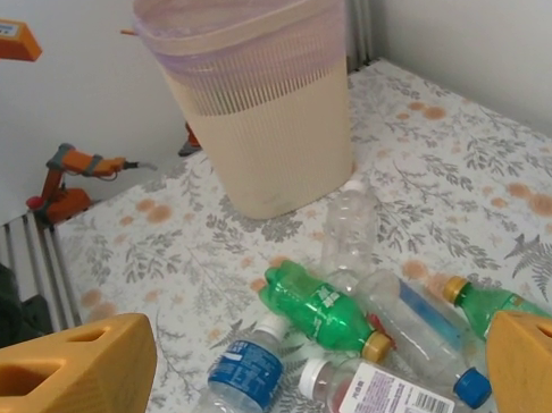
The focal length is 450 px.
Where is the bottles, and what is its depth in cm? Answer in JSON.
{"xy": [317, 310], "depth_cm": 47.0}
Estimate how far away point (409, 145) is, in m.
0.738
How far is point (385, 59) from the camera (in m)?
1.038
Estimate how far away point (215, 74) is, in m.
0.484
